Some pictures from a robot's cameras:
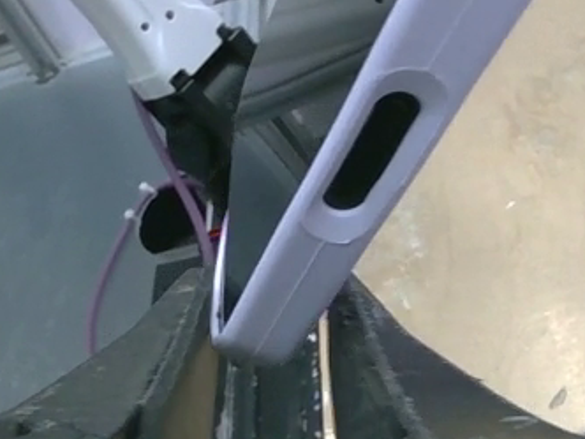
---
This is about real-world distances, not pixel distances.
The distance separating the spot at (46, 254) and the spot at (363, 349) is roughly 594 mm.
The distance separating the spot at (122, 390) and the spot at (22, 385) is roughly 529 mm.
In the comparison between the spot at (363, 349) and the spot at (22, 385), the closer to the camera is the spot at (363, 349).
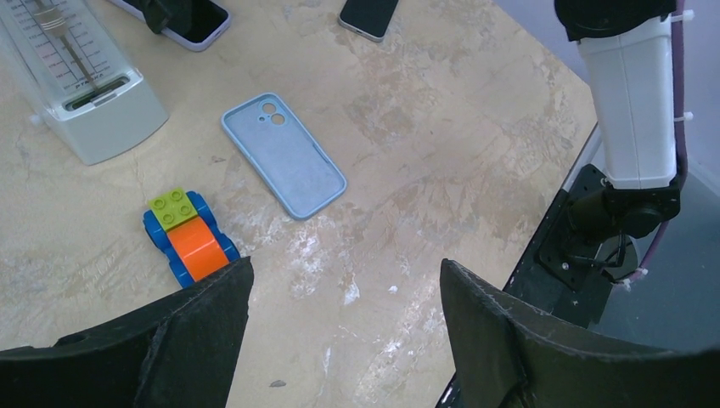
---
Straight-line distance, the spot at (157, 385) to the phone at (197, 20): 478 mm.
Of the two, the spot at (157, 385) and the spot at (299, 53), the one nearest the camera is the spot at (157, 385).
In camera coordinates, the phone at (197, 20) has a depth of 442 mm.
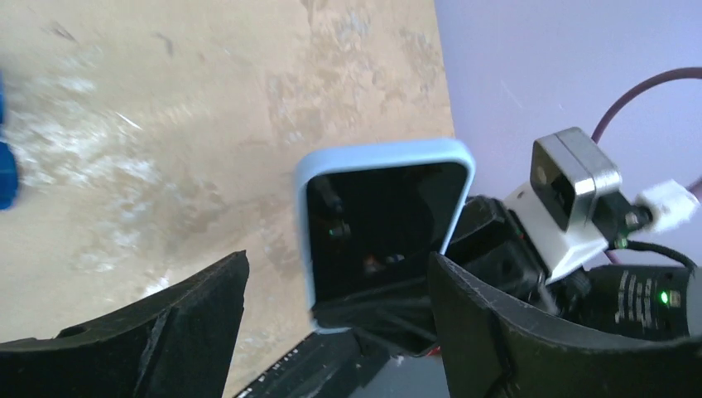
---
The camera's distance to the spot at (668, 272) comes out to 209 mm.
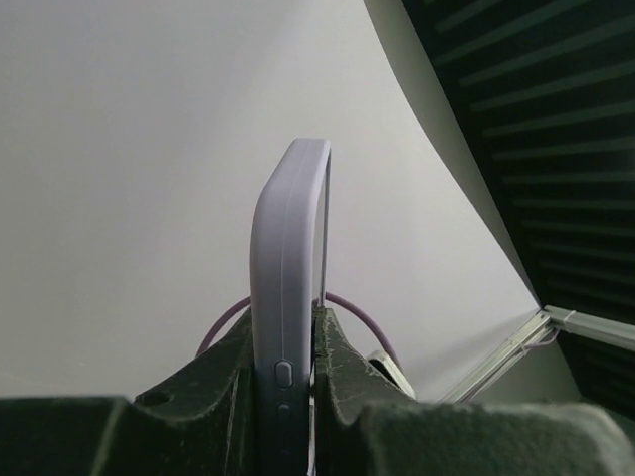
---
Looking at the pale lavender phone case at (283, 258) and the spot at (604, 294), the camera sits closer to the pale lavender phone case at (283, 258).
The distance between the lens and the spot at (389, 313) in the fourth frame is 804 mm.
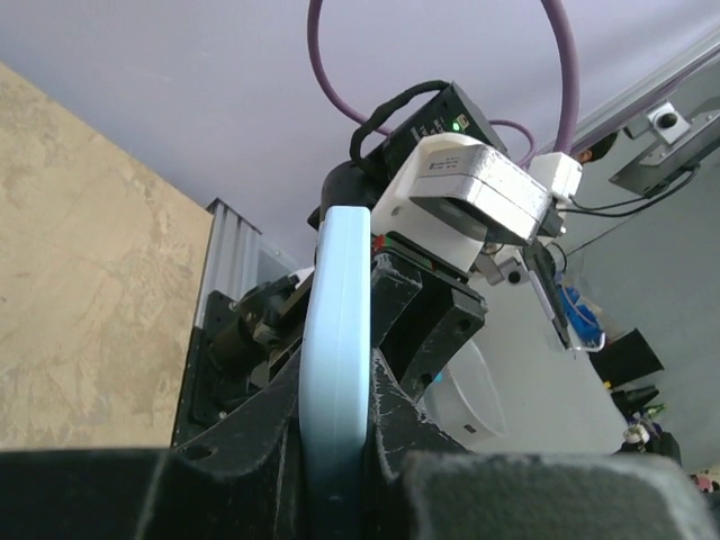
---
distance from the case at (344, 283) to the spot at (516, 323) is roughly 2872 mm
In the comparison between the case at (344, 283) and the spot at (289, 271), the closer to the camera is the case at (344, 283).
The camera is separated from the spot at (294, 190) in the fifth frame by 807 mm.
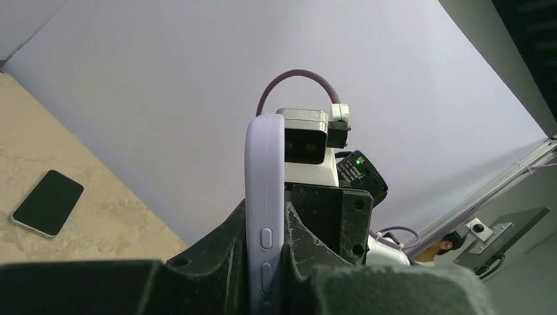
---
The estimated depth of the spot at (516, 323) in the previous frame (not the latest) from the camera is 2800 mm.
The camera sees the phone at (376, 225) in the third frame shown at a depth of 159 mm.
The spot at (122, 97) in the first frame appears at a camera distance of 763 mm.
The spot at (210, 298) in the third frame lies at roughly 110 mm from the camera.
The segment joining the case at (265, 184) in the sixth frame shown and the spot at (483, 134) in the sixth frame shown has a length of 852 mm.
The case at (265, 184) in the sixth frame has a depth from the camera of 86 mm.
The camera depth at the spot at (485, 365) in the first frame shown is 470 mm.
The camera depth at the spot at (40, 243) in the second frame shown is 322 mm.
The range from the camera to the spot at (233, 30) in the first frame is 498 mm.
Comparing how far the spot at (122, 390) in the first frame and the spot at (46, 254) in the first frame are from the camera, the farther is the spot at (46, 254) in the first frame.
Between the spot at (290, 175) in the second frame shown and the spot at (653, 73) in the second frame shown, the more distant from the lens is the spot at (290, 175) in the second frame shown.
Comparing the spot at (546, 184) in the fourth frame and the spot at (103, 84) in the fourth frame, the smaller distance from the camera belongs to the spot at (103, 84) in the fourth frame.
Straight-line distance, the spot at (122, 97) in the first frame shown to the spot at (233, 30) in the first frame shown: 296 mm.
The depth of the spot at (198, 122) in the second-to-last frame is 711 mm.
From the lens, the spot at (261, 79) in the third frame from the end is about 718 mm away.
